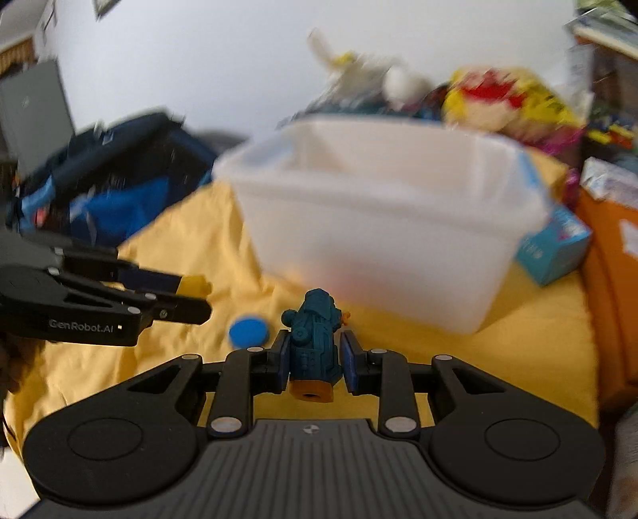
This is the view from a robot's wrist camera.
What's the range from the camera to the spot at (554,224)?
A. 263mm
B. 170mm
A. 263mm
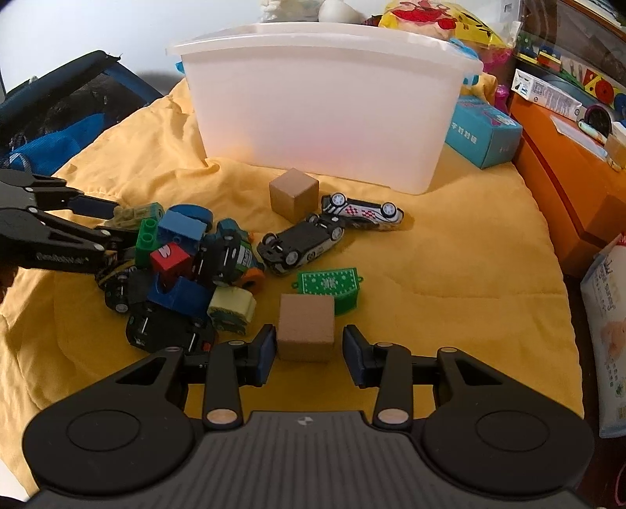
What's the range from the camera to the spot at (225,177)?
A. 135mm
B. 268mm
B. 268mm
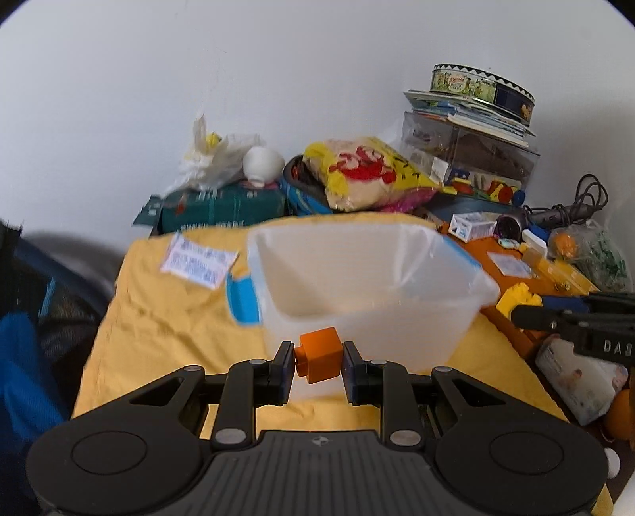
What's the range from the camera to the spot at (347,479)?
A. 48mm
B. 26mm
A. 48mm
